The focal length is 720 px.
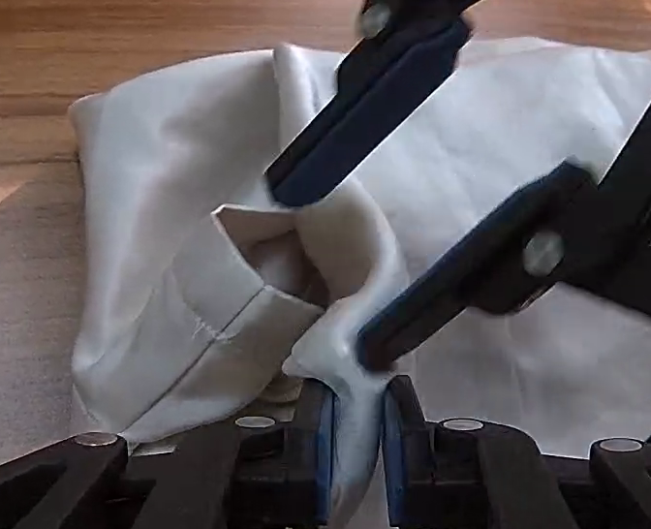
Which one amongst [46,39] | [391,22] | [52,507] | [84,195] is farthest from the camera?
[46,39]

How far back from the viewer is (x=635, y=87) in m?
0.31

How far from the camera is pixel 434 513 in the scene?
101mm

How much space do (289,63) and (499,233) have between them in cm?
13.9

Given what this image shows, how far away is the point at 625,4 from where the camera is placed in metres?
0.43

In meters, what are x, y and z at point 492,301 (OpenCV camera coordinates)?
(0.030, 0.007, 0.130)

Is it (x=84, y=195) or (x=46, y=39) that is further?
(x=46, y=39)

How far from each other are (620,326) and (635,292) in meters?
0.15

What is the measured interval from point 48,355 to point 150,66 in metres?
0.13

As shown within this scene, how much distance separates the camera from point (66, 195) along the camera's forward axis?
23.6cm

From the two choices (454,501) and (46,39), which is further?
(46,39)

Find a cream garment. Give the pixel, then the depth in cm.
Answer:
(511, 131), 26.9 cm

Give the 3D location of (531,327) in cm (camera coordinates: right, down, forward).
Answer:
(6.9, 2.2, 23.9)

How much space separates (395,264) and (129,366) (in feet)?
0.23

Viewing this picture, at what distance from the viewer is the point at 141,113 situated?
0.749 ft

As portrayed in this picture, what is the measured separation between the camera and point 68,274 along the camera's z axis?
0.729ft

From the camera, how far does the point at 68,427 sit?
0.20m

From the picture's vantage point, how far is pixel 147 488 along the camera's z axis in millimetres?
89
